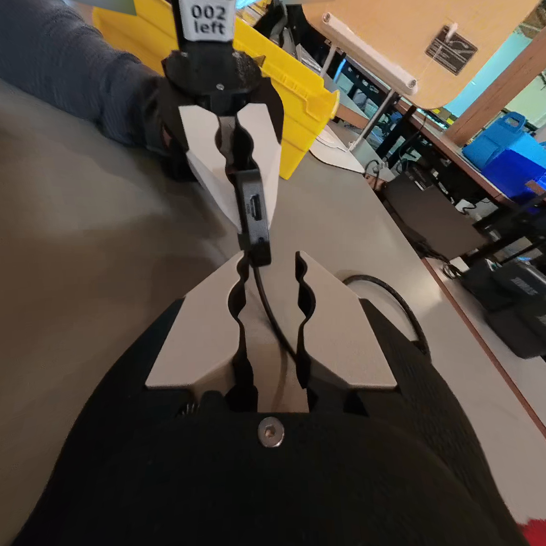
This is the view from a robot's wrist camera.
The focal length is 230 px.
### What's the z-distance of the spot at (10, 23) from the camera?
About 0.191 m

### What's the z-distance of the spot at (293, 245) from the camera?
About 0.270 m

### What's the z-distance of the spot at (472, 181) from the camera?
About 1.444 m

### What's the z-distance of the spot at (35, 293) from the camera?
About 0.135 m

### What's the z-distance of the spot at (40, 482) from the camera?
About 0.098 m

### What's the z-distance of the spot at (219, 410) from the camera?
About 0.057 m

